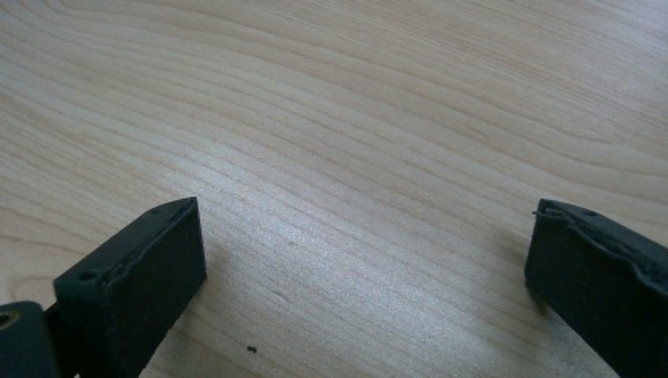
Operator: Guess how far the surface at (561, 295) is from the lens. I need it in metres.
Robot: 0.068 metres.
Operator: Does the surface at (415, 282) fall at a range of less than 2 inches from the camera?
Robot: No.
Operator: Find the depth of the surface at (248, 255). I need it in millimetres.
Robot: 99 millimetres.
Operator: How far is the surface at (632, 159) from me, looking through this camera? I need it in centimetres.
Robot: 11.2 centimetres.
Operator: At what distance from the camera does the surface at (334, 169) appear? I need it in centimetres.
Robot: 11.1 centimetres.
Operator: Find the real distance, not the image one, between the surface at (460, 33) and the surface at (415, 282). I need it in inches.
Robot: 4.1 inches.
